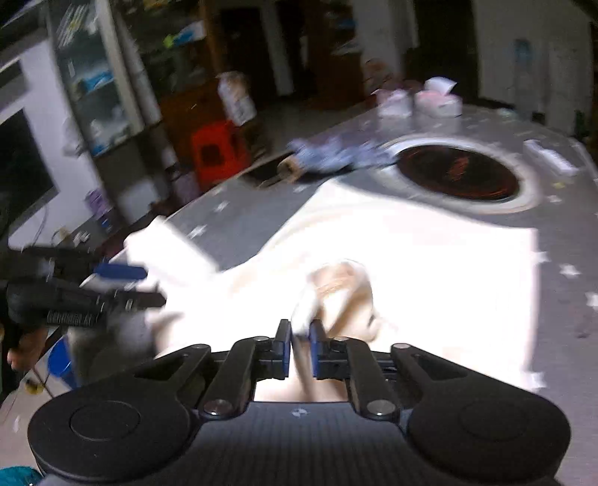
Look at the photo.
<question>Give the 3D distance separating the spot at [445, 399] and the spot at [398, 104]. [centimeters]</question>
<answer>About 76.3 centimeters</answer>
<question>Is the spot at [269, 196] further back in the scene than the spot at [454, 372]? (Y/N)</question>
<answer>Y</answer>
<question>depth of the spot at [398, 104]
[centimeters]</question>
<answer>About 62.5 centimeters</answer>
<question>The spot at [445, 399]: less than 10 centimeters from camera? (Y/N)</question>
<answer>Y</answer>
<question>So how far away from us is the spot at [464, 129] in this picture? [centimeters]</question>
<answer>About 54.0 centimeters</answer>
<question>Guess how far the spot at [262, 143] is from the lens. [centimeters]</question>
<answer>About 237.3 centimeters</answer>
